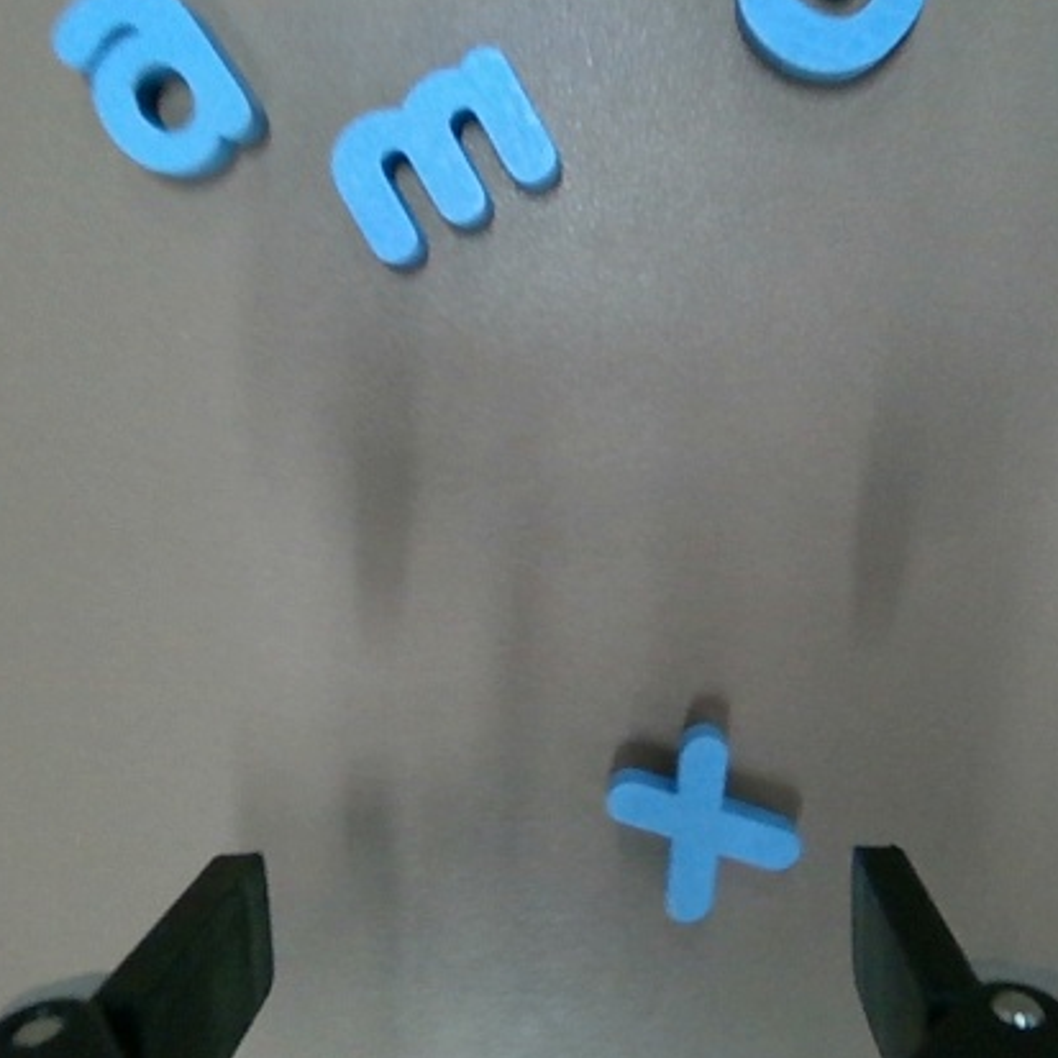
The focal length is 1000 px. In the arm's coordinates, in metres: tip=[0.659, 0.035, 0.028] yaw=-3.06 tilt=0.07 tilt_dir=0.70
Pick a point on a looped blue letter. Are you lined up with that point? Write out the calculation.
Looped blue letter: at (129, 37)
Where the gripper would land: (579, 787)
Gap right in the picture ~ -0.074 m
Gap up in the picture ~ 0.138 m
Picture right, in the arm's axes = (cos(yaw), sin(yaw)) = (cos(-3.06), sin(-3.06)) = (-0.997, -0.082)
Picture up, in the arm's axes = (-sin(yaw), cos(yaw)) = (0.082, -0.997)
Move = gap right * picture right + gap up * picture up = -0.074 * (-0.997, -0.082) + 0.138 * (0.082, -0.997) = (0.085, -0.132) m
Target = tip + move = (0.659, 0.035) + (0.085, -0.132) = (0.744, -0.097) m
Distance to move = sqrt(0.085**2 + (-0.132)**2) = 0.157 m
Lined up (within 0.02 m)? 0.157 >= 0.02, so no
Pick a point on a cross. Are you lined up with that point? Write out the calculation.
Cross: at (687, 808)
Where the gripper would land: (579, 787)
Gap right in the picture ~ 0.021 m
Gap up in the picture ~ -0.001 m
Picture right, in the arm's axes = (cos(yaw), sin(yaw)) = (cos(-3.06), sin(-3.06)) = (-0.997, -0.082)
Picture up, in the arm's axes = (-sin(yaw), cos(yaw)) = (0.082, -0.997)
Move = gap right * picture right + gap up * picture up = 0.021 * (-0.997, -0.082) + (-0.001) * (0.082, -0.997) = (-0.021, -0.001) m
Target = tip + move = (0.659, 0.035) + (-0.021, -0.001) = (0.638, 0.034) m
Distance to move = sqrt((-0.021)**2 + (-0.001)**2) = 0.021 m
Lined up (within 0.02 m)? 0.021 >= 0.02, so no
